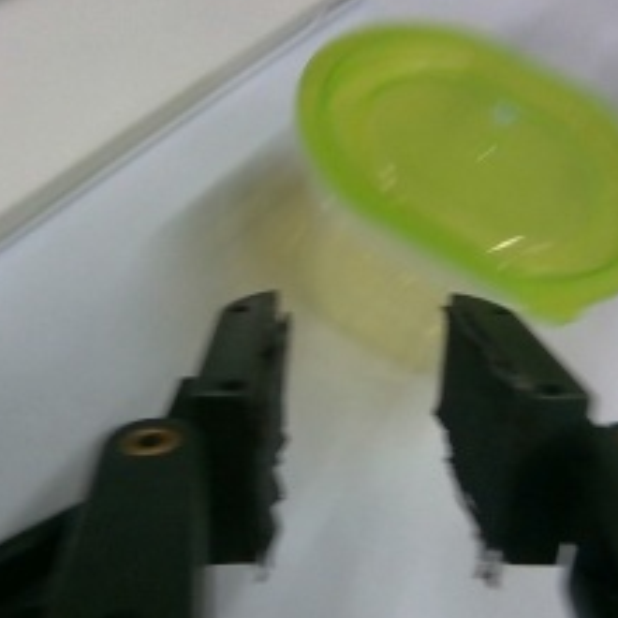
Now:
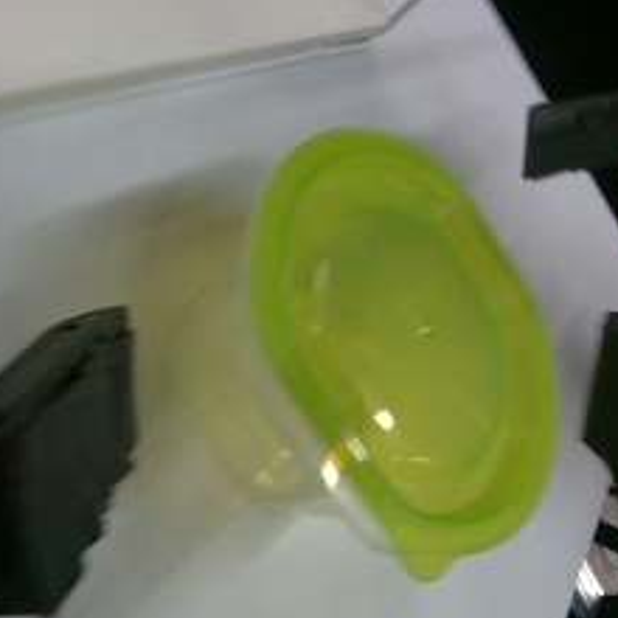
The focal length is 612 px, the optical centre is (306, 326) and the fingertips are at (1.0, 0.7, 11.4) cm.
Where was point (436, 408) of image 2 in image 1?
[533, 204]
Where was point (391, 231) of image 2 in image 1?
[419, 95]
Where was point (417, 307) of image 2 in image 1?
[474, 140]
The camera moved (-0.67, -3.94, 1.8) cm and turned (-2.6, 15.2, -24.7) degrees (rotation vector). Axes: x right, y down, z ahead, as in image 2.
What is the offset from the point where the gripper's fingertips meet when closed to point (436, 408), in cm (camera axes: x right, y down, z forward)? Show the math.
Match in image 1: (533, 204)
Lens distortion: small
Without the rotation = (533, 204) rotated by (2.6, -15.2, 24.7) degrees = (400, 252)
Shift in y = 252 - 408 = -156 px
Pixels from centre = 252 - 326 = -74 px
Depth = (focal length * move down - pixels from centre * move ahead) / shift = (612 * (-3.94) - (-74) * 1.8) / (-156) = (-2411.28 - (-133.2)) / (-156) = -2278.08 / (-156) = 14.6 cm
Right of the camera = (x - centre x) * depth / focal length = (436 - 306) * 14.6 / 612 = 3.1 cm
Down from the camera = (y - centre y) * depth / focal length = (408 - 326) * 14.6 / 612 = 2.0 cm
Offset = (right, down, depth) - fingertips = (3.1, 2.0, 14.6) - (1.0, 0.7, 11.4) = (2.1, 1.3, 3.2) cm
Would closing now pinch that exact spot? no
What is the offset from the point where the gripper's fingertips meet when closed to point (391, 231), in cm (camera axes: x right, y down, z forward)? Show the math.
Match in image 1: (419, 95)
Lens distortion: small
Without the rotation = (419, 95) rotated by (2.6, -15.2, 24.7) degrees = (351, 105)
Shift in y = 105 - 231 = -126 px
Pixels from centre = 105 - 326 = -221 px
Depth = (focal length * move down - pixels from centre * move ahead) / shift = (612 * (-3.94) - (-221) * 1.8) / (-126) = (-2411.28 - (-397.8)) / (-126) = -2013.48 / (-126) = 16.0 cm
Right of the camera = (x - centre x) * depth / focal length = (391 - 306) * 16.0 / 612 = 2.2 cm
Down from the camera = (y - centre y) * depth / focal length = (231 - 326) * 16.0 / 612 = -2.5 cm
Offset = (right, down, depth) - fingertips = (2.2, -2.5, 16.0) - (1.0, 0.7, 11.4) = (1.2, -3.2, 4.6) cm
Would closing now pinch that exact spot? no
